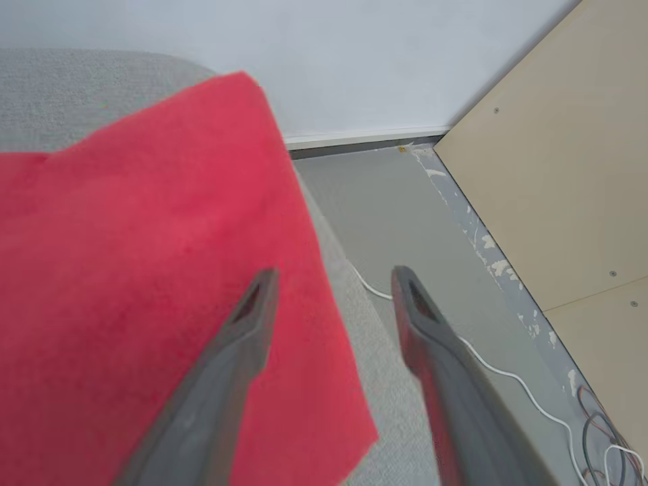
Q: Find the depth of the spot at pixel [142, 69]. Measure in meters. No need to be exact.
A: Approximately 0.26 m.
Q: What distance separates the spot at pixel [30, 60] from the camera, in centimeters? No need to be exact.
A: Approximately 22 cm.
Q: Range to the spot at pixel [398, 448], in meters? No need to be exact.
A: Approximately 0.19 m.
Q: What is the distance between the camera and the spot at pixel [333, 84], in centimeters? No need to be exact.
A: Approximately 55 cm.
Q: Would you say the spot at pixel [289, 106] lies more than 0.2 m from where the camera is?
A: Yes.
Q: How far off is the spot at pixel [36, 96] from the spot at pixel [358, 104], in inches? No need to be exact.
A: Approximately 20 in.
